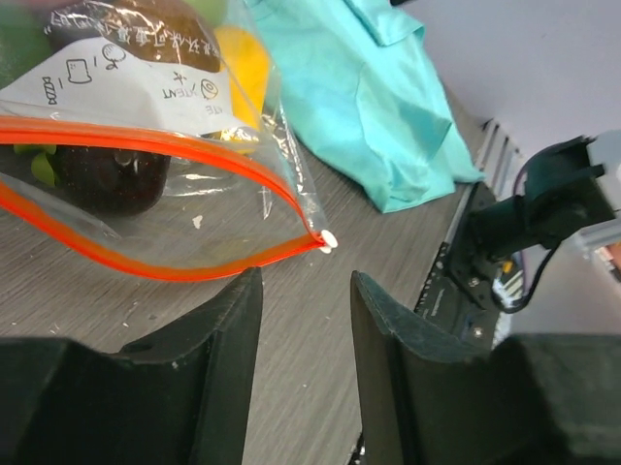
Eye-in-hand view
Question: Let me know the depth of pixel (x=416, y=64). Measure in cm. Tell me briefly.
Answer: The camera depth at pixel (x=416, y=64) is 54.6 cm.

Question: So how far away from us is pixel (x=145, y=314) in this picture? Measure in cm. Tell me briefly.
Answer: Pixel (x=145, y=314) lies at roughly 22.2 cm from the camera.

Question: In this picture, how far from the camera is pixel (x=565, y=24)? Measure in cm. Tell me briefly.
Answer: Measured from the camera, pixel (x=565, y=24) is 55.6 cm away.

